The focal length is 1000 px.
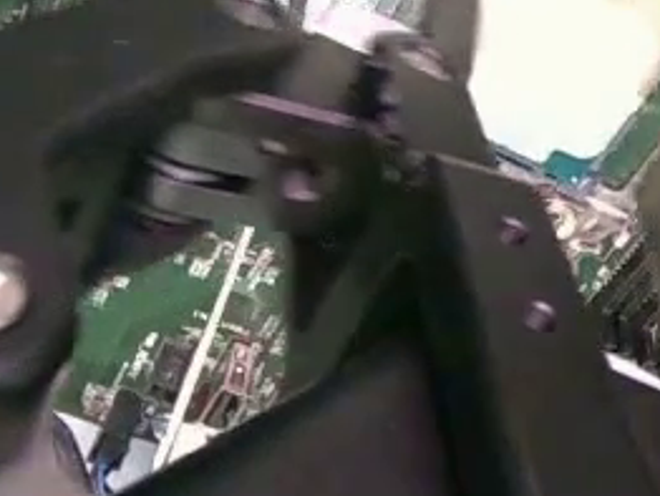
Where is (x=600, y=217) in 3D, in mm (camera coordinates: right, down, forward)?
(53, -6, 190)

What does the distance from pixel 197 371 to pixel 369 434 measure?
0.535ft

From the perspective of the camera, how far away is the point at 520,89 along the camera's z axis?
16.9 centimetres

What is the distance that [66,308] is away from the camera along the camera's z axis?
0.07 metres

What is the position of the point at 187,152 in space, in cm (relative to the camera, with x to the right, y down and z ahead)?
(-1.3, -0.9, 10.0)

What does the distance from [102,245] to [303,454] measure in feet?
0.13

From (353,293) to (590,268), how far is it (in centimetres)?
11.6

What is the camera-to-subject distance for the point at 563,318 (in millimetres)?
79

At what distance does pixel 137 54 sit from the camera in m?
0.09

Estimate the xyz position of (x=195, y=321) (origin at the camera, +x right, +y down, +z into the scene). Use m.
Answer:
(-0.028, 0.015, 0.227)

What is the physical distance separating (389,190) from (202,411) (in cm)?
15.6

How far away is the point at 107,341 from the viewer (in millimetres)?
234

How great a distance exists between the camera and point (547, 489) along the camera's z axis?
0.06 meters

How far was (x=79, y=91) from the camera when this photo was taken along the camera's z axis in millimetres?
86

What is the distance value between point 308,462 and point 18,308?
0.02 meters

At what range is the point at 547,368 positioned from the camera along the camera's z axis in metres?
0.07

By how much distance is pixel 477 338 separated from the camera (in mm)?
74

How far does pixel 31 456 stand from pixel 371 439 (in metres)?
0.02
